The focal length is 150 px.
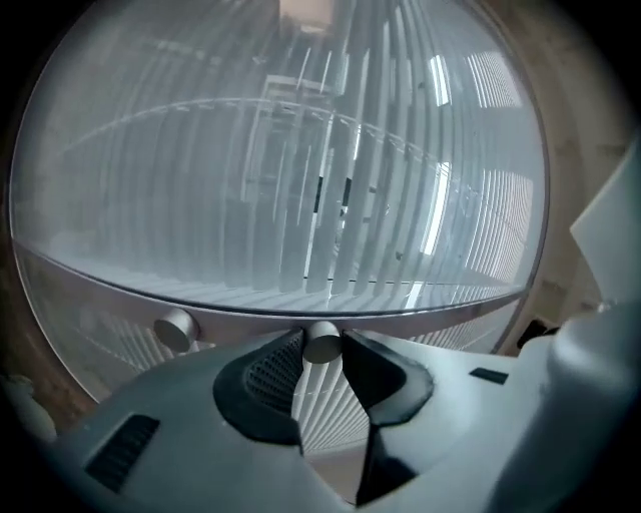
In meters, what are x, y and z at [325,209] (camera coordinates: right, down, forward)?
(0.003, -0.038, 0.120)

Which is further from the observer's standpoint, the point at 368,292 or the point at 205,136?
the point at 368,292

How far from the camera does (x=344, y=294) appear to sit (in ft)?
0.47

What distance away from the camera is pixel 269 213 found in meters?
0.11

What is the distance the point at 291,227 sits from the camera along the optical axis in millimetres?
117

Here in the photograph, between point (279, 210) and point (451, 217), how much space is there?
201mm

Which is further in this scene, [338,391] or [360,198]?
[338,391]

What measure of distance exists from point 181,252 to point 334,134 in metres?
0.17

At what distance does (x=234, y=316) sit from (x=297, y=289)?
0.185ft

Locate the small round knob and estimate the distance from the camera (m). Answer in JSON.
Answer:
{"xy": [324, 341], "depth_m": 0.096}

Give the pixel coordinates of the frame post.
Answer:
[178,331]

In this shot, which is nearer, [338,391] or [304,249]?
[304,249]

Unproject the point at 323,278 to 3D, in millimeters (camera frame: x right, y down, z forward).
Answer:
(1, 20, 137)

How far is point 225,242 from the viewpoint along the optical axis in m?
0.11

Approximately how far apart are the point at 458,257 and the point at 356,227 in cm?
17.2

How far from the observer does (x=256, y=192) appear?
104 millimetres

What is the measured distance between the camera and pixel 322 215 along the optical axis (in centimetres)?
12.0

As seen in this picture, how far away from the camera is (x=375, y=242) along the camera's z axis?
0.14m

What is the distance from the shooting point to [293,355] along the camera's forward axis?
0.280ft
